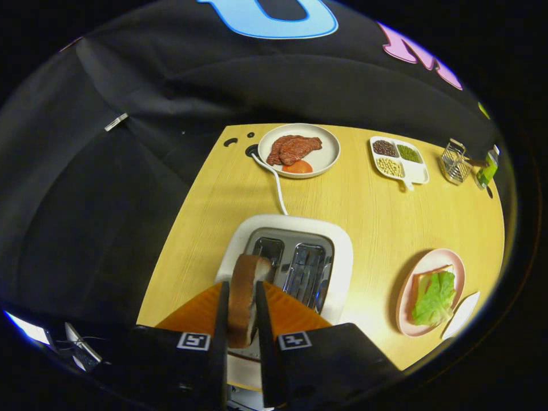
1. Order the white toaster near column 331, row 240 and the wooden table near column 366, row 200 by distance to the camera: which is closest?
the white toaster
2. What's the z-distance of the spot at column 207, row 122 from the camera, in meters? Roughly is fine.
0.61 m
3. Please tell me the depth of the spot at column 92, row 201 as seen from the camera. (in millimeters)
397 mm
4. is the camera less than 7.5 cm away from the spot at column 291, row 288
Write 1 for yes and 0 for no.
0
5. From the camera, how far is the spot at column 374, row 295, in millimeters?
260 mm
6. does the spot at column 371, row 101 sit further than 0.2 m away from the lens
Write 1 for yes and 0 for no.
1
